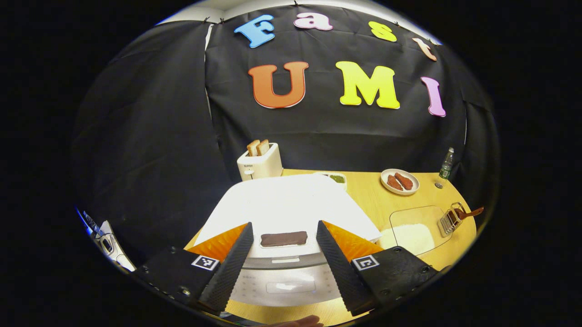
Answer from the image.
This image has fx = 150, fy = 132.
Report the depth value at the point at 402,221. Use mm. 305 mm
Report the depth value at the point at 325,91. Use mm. 585 mm
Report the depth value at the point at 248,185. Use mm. 324 mm
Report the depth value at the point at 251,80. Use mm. 604 mm
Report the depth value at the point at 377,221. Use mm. 344 mm
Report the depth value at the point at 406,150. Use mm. 605 mm
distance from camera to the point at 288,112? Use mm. 654 mm
